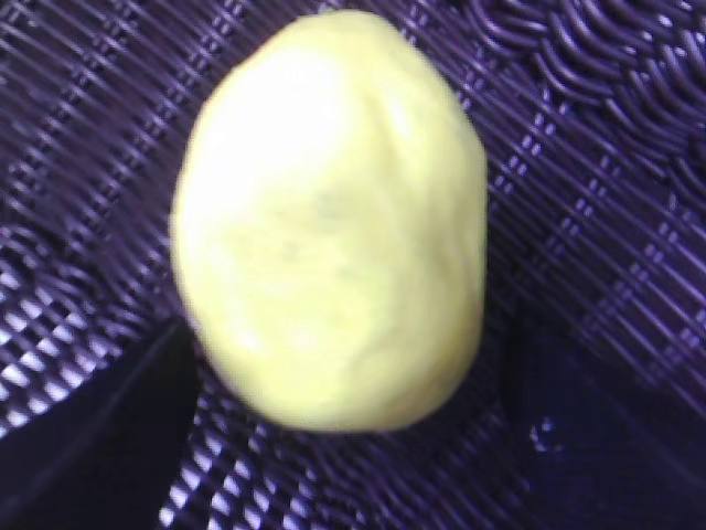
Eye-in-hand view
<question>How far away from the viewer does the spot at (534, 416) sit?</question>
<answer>104 mm.</answer>
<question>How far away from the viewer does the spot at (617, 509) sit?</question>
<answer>76 mm.</answer>
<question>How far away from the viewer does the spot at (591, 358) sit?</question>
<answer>97 mm.</answer>
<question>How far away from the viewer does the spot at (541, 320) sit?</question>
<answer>112 mm.</answer>
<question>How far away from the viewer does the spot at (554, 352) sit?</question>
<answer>98 mm.</answer>
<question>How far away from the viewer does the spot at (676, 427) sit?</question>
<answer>76 mm.</answer>
